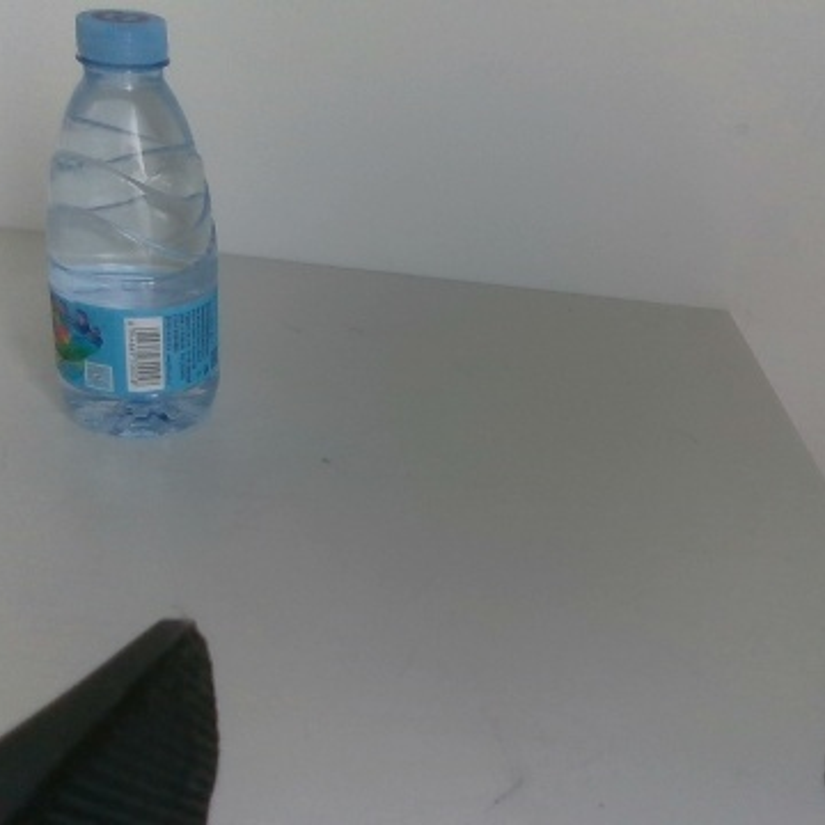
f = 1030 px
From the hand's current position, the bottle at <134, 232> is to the left.
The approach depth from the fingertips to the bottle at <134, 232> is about 0.301 m.
